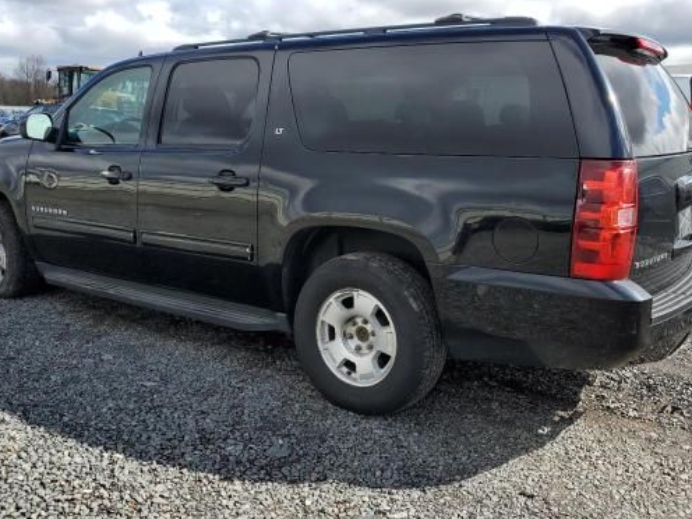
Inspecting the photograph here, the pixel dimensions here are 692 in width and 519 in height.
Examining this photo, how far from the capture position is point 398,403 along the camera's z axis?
3.36 m

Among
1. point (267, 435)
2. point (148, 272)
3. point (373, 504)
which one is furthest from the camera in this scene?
point (148, 272)

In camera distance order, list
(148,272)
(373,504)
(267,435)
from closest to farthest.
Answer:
(373,504)
(267,435)
(148,272)

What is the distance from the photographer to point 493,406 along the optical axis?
367 centimetres

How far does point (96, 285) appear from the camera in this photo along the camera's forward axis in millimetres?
4662

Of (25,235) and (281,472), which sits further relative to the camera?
(25,235)

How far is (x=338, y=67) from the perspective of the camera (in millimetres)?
3601

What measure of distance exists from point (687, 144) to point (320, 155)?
188cm

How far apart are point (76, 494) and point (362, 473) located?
113 cm

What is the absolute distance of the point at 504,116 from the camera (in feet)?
10.0

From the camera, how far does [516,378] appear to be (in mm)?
4049

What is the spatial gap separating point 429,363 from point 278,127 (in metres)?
1.47

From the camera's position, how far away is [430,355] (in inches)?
128

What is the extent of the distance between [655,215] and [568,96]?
0.65 m

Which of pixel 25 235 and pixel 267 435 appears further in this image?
pixel 25 235

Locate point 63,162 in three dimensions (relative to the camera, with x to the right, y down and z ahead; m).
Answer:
(-1.94, -0.67, 4.77)

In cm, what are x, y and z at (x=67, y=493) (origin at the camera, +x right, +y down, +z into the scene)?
(-107, 89, 271)

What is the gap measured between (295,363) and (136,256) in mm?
1220

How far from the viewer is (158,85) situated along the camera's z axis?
4.36 metres

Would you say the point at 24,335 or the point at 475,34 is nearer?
the point at 475,34

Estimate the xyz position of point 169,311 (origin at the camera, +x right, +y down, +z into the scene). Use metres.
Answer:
(-1.05, 0.31, 4.17)

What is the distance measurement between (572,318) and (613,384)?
4.45ft

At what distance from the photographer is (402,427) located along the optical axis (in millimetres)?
3402
